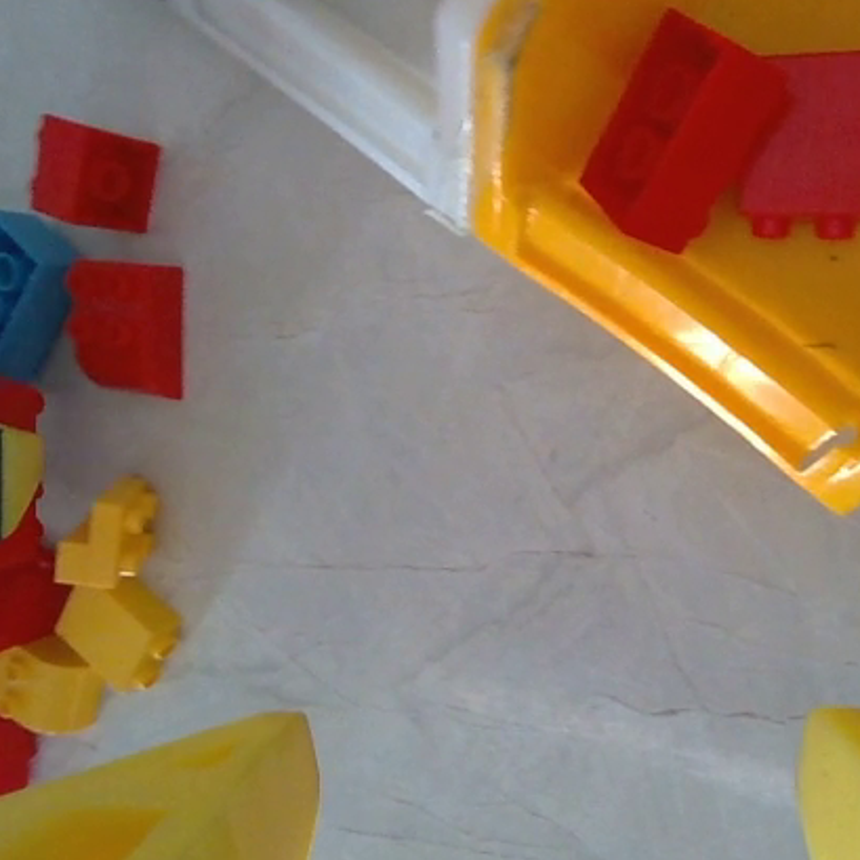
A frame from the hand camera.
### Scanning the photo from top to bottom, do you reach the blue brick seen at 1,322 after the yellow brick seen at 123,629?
no

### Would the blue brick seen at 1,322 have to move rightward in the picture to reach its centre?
yes

